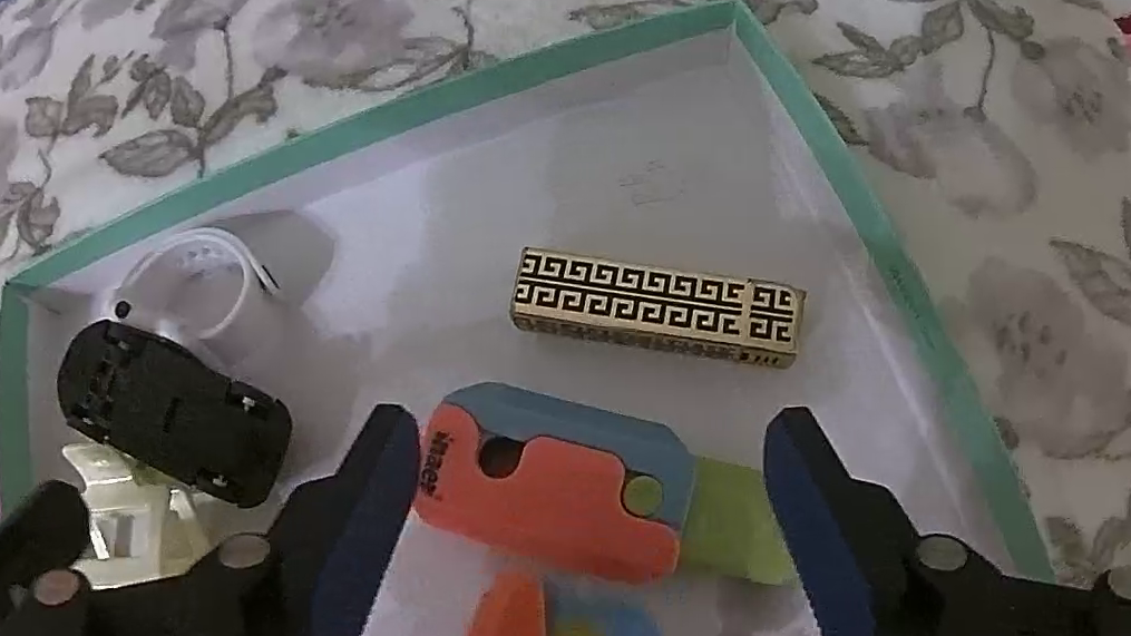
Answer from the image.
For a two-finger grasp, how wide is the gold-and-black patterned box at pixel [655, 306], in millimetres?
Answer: Around 22 millimetres across.
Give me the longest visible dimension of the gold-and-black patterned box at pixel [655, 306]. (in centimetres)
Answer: Maybe 8.0 centimetres.
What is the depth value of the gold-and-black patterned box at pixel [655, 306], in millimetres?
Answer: It's roughly 184 millimetres from the lens.
